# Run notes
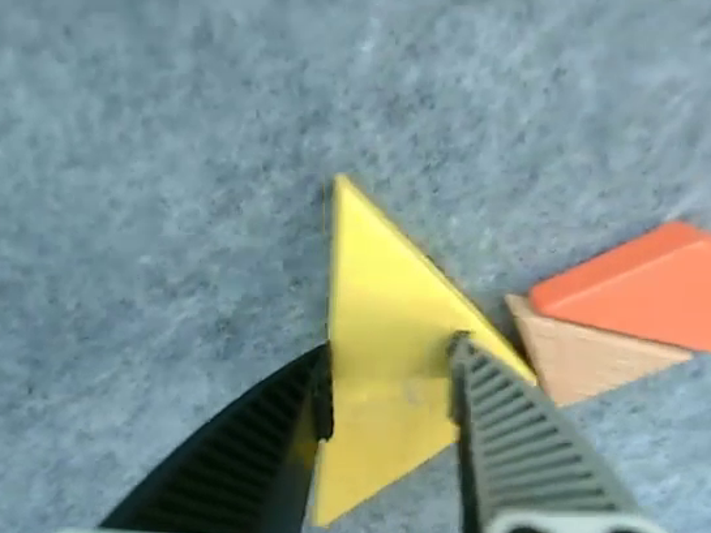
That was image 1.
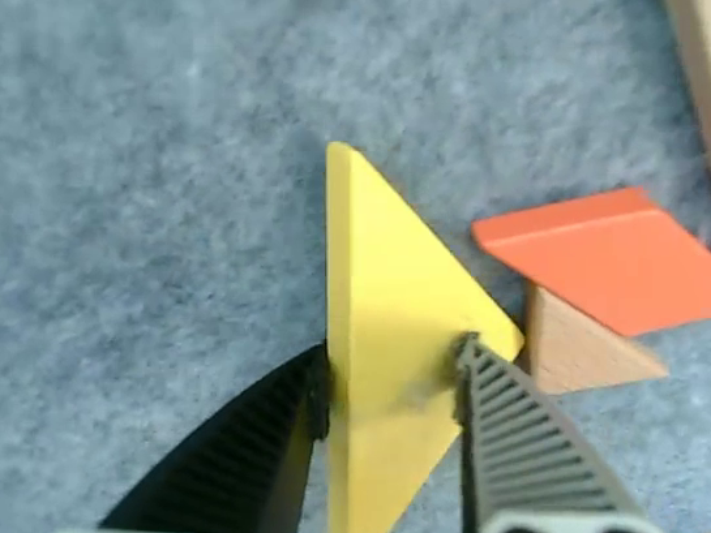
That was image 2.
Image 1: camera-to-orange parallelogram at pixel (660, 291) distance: 12.7 cm
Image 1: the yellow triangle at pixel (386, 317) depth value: 12.2 cm
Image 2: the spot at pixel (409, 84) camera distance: 9.7 cm
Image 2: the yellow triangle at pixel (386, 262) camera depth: 11.4 cm
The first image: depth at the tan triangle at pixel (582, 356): 13.6 cm
